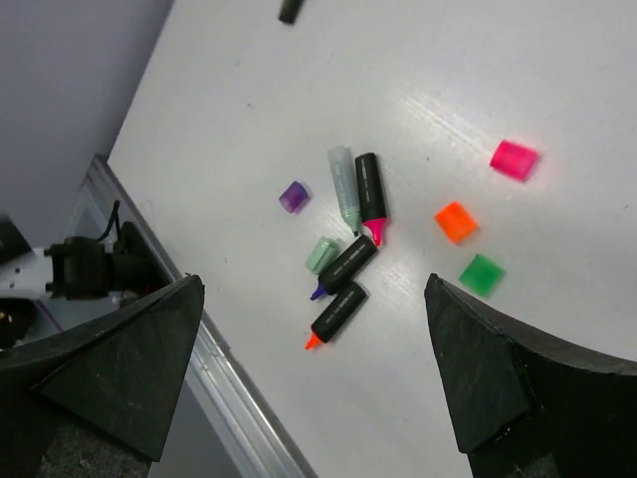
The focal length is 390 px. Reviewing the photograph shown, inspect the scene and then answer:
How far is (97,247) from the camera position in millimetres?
561

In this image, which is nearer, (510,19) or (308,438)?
(510,19)

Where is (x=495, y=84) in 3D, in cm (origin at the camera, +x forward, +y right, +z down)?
(35.4, 15.4, -13.9)

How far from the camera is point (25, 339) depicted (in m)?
0.932

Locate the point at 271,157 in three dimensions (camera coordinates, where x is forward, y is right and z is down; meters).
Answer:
(0.509, -0.071, -0.103)

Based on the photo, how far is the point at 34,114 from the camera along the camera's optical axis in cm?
66.8

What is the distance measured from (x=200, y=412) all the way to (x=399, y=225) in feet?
1.324

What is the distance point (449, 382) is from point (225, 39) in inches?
23.41

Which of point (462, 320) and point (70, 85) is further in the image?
point (70, 85)

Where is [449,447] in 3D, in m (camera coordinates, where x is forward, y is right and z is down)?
(0.363, 0.115, 0.197)

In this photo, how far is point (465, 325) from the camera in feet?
0.352

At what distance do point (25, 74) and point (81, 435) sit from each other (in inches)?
30.00

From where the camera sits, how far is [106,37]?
26.02 inches

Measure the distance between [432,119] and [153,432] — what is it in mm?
361

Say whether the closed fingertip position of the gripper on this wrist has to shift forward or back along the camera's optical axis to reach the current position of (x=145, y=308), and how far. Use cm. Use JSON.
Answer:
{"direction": "back", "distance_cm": 4.2}

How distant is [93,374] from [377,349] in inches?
14.01

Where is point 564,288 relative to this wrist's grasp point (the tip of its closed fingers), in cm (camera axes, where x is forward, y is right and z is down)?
(16.7, 20.0, 2.3)

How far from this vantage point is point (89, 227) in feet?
2.567

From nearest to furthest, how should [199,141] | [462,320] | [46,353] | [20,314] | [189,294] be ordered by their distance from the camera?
[46,353], [462,320], [189,294], [199,141], [20,314]

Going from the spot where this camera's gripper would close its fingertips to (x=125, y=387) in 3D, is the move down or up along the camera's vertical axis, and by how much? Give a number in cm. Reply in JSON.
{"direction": "down", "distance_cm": 1.8}

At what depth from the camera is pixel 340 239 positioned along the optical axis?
1.450ft

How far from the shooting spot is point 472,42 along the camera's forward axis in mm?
368

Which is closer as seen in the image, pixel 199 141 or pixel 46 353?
pixel 46 353

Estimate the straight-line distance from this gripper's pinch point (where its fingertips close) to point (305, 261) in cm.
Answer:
32.0

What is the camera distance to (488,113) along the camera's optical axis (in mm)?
357

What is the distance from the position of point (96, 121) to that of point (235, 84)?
36.1 centimetres

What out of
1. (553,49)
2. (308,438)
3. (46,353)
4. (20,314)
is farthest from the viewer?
(20,314)
